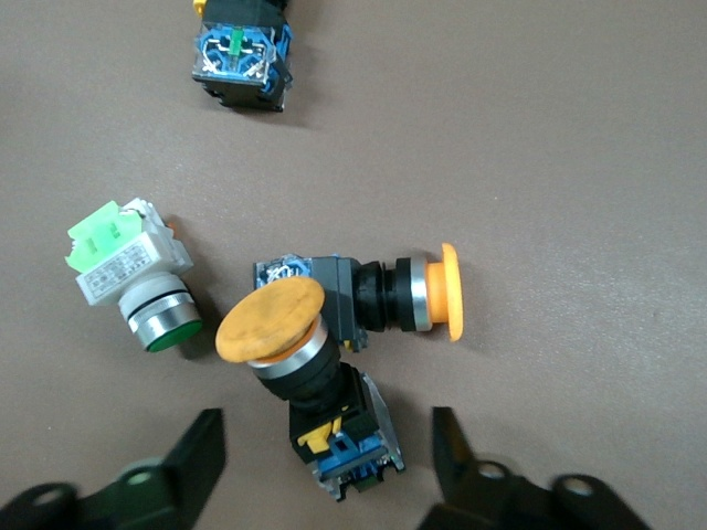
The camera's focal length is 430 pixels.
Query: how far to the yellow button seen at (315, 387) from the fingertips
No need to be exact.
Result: 0.03 metres.
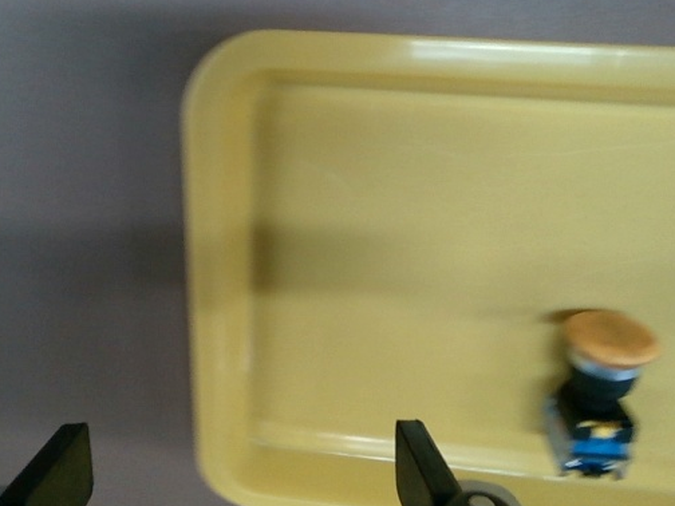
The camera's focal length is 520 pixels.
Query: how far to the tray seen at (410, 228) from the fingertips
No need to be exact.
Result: 0.13 metres.
